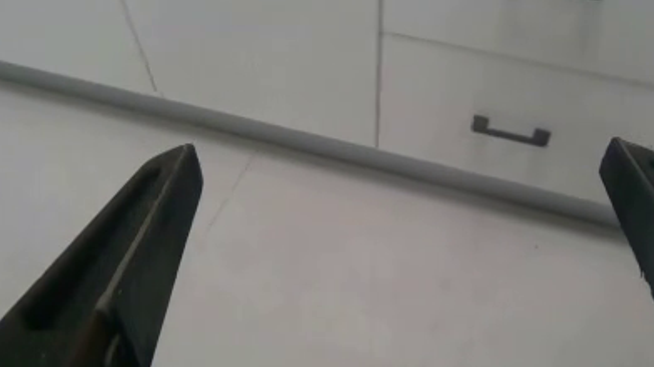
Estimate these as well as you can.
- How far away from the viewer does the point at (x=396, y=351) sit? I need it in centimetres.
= 73.8
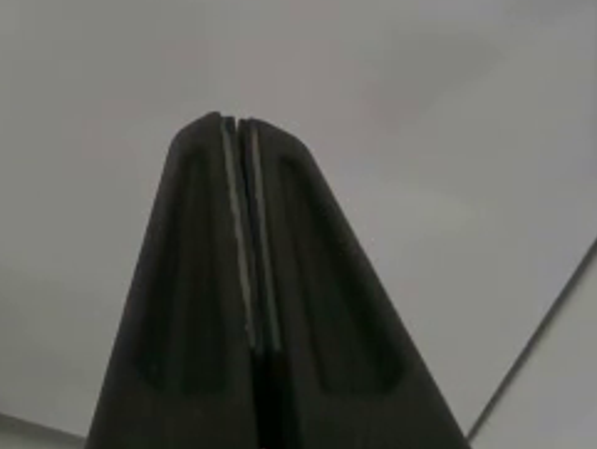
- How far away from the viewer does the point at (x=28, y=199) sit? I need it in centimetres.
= 38.8
